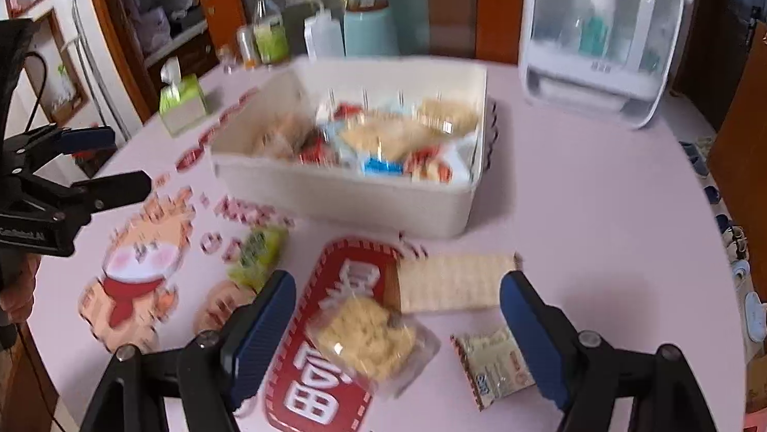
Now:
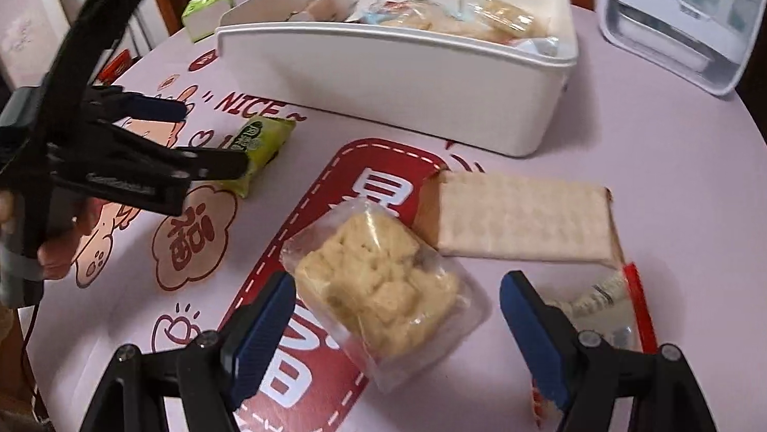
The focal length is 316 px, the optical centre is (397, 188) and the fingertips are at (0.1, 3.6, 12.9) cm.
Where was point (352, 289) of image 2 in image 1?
[354, 346]
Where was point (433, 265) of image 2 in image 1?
[399, 324]
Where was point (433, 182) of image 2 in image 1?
[393, 267]
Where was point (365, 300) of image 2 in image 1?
[363, 351]
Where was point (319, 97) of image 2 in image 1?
[302, 208]
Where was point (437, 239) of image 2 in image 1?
[400, 307]
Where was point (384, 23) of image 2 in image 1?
[342, 137]
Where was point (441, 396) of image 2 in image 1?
[418, 402]
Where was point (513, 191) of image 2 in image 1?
[447, 268]
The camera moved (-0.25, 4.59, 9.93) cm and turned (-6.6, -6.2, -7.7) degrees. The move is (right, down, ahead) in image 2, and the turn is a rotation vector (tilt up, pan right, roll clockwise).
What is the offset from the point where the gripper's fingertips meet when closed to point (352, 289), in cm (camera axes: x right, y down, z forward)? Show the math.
In image 1: (354, 346)
Lens distortion: too large to triangulate
Estimated depth ≈ 13.6 cm
Right of the camera ≈ -2.1 cm
Down from the camera ≈ 4.5 cm
From the fingertips = (right, down, depth) - fingertips = (-2.1, 4.5, 13.6) - (0.1, 3.6, 12.9) = (-2.2, 0.9, 0.7) cm
Between the fingers? maybe
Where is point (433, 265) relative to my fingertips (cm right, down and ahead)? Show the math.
In image 1: (399, 324)
Lens distortion: too large to triangulate
Estimated depth ≈ 14.9 cm
Right of the camera = (x - centre x) · depth / focal length = (433 - 397) · 14.9 / 316 = 1.7 cm
Down from the camera = (y - centre y) · depth / focal length = (265 - 188) · 14.9 / 316 = 3.6 cm
From the fingertips = (right, down, depth) - fingertips = (1.7, 3.6, 14.9) - (0.1, 3.6, 12.9) = (1.6, 0.0, 2.0) cm
Between the fingers? no
